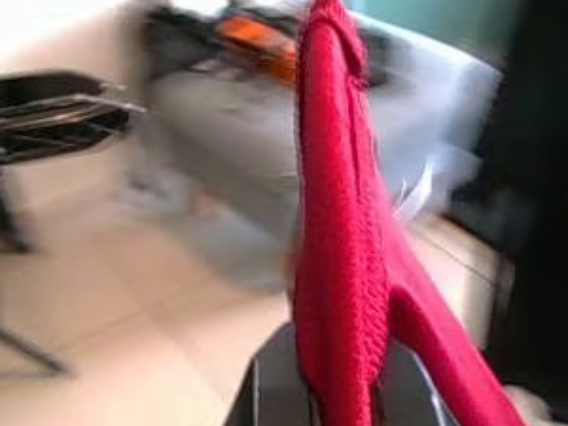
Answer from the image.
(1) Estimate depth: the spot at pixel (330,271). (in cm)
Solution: 8.3 cm.
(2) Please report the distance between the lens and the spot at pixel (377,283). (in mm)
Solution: 84 mm.
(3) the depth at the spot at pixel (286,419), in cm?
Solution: 7.4 cm.
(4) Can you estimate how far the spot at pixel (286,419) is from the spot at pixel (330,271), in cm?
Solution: 1.7 cm.
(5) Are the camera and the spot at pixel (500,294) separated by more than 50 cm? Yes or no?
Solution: Yes.
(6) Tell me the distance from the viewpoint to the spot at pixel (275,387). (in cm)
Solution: 7.8 cm.
